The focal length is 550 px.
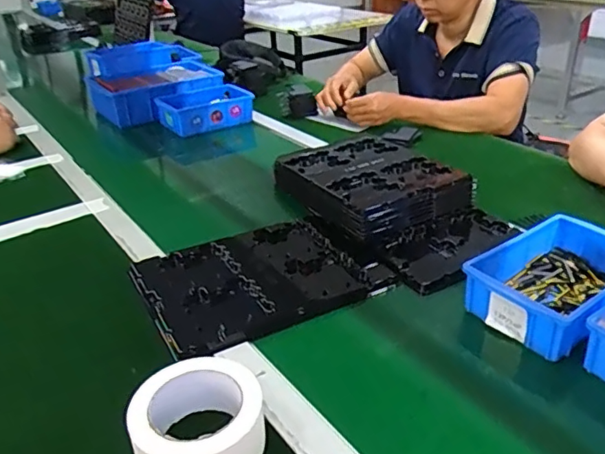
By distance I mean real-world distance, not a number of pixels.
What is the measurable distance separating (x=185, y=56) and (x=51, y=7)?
0.68 meters

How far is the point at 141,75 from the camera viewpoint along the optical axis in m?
1.18

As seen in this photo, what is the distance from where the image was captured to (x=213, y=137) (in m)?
1.12

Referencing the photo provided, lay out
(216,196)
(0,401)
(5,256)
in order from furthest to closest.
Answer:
(216,196)
(5,256)
(0,401)

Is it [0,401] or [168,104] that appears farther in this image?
[168,104]

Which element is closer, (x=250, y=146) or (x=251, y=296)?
(x=251, y=296)

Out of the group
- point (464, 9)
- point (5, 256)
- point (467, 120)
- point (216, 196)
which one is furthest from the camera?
point (464, 9)

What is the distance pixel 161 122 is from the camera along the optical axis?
109.2 cm

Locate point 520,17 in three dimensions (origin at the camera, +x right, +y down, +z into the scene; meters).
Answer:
(0.464, -0.445, 1.145)

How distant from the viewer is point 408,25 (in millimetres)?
1373

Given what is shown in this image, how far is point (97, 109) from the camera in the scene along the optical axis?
1173mm

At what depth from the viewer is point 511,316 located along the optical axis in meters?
0.58

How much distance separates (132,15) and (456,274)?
3.291ft

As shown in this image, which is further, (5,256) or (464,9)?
(464,9)

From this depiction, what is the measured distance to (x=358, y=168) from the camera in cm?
87.3

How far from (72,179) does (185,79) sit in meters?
0.35

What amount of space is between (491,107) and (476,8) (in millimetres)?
284

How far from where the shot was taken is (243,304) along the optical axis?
62.8 cm

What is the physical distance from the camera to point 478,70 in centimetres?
121.0

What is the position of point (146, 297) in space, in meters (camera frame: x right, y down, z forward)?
(-0.184, 0.083, 0.653)

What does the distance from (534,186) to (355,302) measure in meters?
0.44

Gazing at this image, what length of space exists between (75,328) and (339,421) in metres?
0.32

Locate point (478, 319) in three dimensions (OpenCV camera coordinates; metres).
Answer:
(0.205, 0.108, 0.631)
